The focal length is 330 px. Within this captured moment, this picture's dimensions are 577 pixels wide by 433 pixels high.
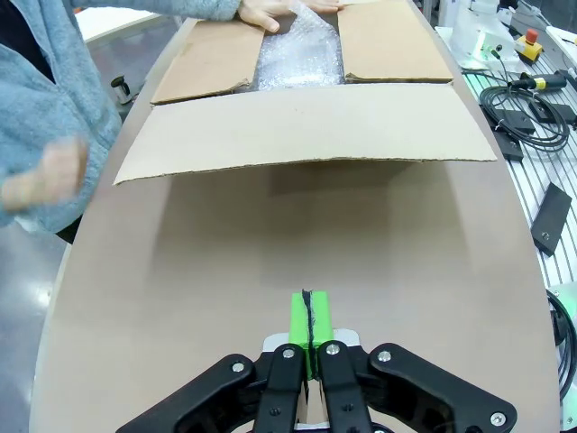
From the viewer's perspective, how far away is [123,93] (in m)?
1.37

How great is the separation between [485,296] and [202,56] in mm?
453

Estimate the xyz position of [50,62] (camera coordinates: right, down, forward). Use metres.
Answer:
(-0.363, -0.243, 0.364)

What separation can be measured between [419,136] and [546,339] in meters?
0.25

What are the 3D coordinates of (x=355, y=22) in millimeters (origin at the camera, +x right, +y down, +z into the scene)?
(98, -285, 401)

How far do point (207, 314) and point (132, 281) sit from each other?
10.9cm

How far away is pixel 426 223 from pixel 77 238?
45.5 cm

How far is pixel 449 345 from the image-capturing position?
271 millimetres

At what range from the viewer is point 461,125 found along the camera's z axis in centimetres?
25.6

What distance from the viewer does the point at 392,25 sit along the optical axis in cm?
38.4

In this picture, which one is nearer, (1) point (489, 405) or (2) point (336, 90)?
(1) point (489, 405)

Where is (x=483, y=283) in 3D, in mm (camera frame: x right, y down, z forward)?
(205, 65, 294)

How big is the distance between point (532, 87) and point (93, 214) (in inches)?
38.36

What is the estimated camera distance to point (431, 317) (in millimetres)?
288

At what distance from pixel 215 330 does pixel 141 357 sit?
0.09 meters

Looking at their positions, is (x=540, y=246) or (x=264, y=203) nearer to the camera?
(x=264, y=203)

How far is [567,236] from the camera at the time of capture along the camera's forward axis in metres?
0.44

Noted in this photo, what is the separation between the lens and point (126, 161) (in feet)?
0.94

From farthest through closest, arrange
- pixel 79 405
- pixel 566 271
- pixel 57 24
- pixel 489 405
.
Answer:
1. pixel 566 271
2. pixel 57 24
3. pixel 79 405
4. pixel 489 405

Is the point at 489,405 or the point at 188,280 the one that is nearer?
the point at 489,405

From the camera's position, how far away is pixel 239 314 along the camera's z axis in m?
0.32

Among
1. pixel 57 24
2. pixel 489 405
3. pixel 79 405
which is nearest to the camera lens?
pixel 489 405

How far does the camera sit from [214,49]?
15.96 inches
